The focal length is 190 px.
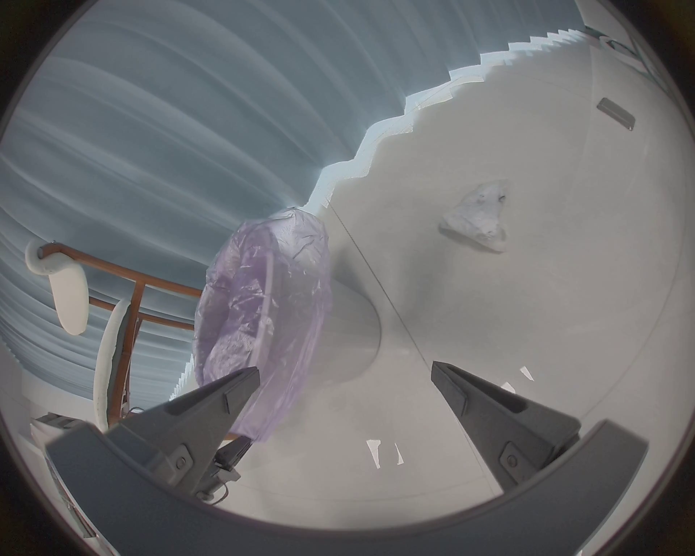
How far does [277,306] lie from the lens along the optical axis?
13.6 cm

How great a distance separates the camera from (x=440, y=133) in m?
0.36

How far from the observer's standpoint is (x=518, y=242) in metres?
0.22

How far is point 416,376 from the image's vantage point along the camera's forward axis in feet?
0.86

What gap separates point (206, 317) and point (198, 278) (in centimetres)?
51.3

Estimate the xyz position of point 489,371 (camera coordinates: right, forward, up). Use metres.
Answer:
(0.195, 0.201, -0.128)

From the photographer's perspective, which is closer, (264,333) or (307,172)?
(264,333)

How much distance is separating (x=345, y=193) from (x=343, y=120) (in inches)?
8.02

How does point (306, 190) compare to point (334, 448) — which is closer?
point (334, 448)

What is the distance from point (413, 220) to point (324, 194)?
0.34 metres

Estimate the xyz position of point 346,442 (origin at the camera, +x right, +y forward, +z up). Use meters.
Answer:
(0.000, 0.288, -0.316)

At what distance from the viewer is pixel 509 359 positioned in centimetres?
18.9

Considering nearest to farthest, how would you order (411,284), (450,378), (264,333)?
(450,378) → (264,333) → (411,284)

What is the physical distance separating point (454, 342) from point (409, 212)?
0.26 m

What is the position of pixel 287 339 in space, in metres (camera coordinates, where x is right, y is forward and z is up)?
(-0.047, 0.140, -0.048)

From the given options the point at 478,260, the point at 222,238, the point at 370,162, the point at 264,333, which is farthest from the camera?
the point at 222,238

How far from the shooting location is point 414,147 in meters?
0.40

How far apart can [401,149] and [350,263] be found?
0.34 metres

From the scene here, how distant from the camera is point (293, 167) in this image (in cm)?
48.0

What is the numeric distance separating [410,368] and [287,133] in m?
0.64

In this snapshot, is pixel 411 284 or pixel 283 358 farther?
pixel 411 284

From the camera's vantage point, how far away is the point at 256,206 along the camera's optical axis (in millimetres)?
524

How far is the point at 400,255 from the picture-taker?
1.134 feet
